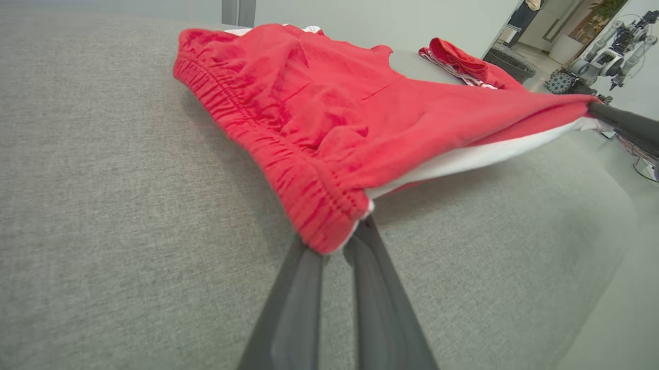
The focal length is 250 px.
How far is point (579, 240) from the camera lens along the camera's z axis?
0.816ft

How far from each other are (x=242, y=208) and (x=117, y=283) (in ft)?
0.210

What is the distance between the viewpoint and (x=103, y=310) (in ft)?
0.321

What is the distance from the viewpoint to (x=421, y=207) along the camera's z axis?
0.625 ft

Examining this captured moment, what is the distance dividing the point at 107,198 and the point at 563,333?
31.2cm

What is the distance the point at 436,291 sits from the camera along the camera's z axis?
155 millimetres

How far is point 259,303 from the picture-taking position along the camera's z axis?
0.118 metres

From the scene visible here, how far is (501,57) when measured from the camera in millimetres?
1233

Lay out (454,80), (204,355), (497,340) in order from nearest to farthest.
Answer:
1. (204,355)
2. (497,340)
3. (454,80)

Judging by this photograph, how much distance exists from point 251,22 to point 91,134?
0.581 meters

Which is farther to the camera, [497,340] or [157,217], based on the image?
[497,340]

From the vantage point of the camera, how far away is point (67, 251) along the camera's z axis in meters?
0.105

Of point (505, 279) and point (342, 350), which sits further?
point (505, 279)

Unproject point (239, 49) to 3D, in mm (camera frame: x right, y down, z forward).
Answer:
(-72, -104, 200)

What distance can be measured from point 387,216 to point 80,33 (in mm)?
306

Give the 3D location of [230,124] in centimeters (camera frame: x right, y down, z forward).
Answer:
(-5.9, -3.2, 14.8)

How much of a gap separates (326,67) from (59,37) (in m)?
0.235

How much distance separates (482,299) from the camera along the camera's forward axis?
16.4 centimetres

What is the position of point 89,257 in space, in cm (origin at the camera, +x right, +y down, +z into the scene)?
(-10.6, 3.6, 10.7)

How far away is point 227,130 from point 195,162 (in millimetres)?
30

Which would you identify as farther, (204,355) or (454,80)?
(454,80)

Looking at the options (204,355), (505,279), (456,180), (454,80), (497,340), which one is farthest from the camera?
(454,80)

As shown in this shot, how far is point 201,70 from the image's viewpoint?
16.7 centimetres
